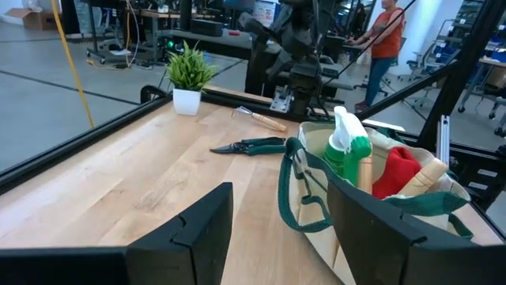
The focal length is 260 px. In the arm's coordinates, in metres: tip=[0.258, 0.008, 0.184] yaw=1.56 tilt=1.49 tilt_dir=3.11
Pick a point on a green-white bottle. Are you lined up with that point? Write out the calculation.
Green-white bottle: pixel (349, 146)
Spot straight below the gripper: below the image
Error right in the image ~ 0.080 m
Error up in the image ~ 0.119 m
Image right, in the arm's axes = (cos(yaw), sin(yaw)) = (cos(1.56), sin(1.56)) = (0.011, 1.000)
Image up, in the arm's axes = (-sin(yaw), cos(yaw)) = (-1.000, 0.011)
Move = error right * image right + error up * image up = 0.080 * (0.011, 1.000) + 0.119 * (-1.000, 0.011) = (-0.118, 0.081) m
New position = tip + move = (0.258, 0.008) + (-0.118, 0.081) = (0.140, 0.089) m
Length of the move = sqrt((-0.118)**2 + 0.081**2) = 0.143 m
Lined up (within 0.02 m)? 0.143 >= 0.02, so no
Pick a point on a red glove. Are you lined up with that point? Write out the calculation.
Red glove: pixel (396, 170)
Spot straight below the gripper: below the image
Error right in the image ~ 0.163 m
Error up in the image ~ 0.161 m
Image right, in the arm's axes = (cos(yaw), sin(yaw)) = (cos(1.56), sin(1.56)) = (0.011, 1.000)
Image up, in the arm's axes = (-sin(yaw), cos(yaw)) = (-1.000, 0.011)
Move = error right * image right + error up * image up = 0.163 * (0.011, 1.000) + 0.161 * (-1.000, 0.011) = (-0.159, 0.165) m
New position = tip + move = (0.258, 0.008) + (-0.159, 0.165) = (0.099, 0.173) m
Length of the move = sqrt((-0.159)**2 + 0.165**2) = 0.229 m
Lined up (within 0.02 m)? 0.229 >= 0.02, so no
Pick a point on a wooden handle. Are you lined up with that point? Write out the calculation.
Wooden handle: pixel (431, 170)
Spot straight below the gripper: below the image
Error right in the image ~ 0.165 m
Error up in the image ~ 0.118 m
Image right, in the arm's axes = (cos(yaw), sin(yaw)) = (cos(1.56), sin(1.56)) = (0.011, 1.000)
Image up, in the arm's axes = (-sin(yaw), cos(yaw)) = (-1.000, 0.011)
Move = error right * image right + error up * image up = 0.165 * (0.011, 1.000) + 0.118 * (-1.000, 0.011) = (-0.116, 0.166) m
New position = tip + move = (0.258, 0.008) + (-0.116, 0.166) = (0.142, 0.174) m
Length of the move = sqrt((-0.116)**2 + 0.166**2) = 0.203 m
Lined up (within 0.02 m)? 0.203 >= 0.02, so no
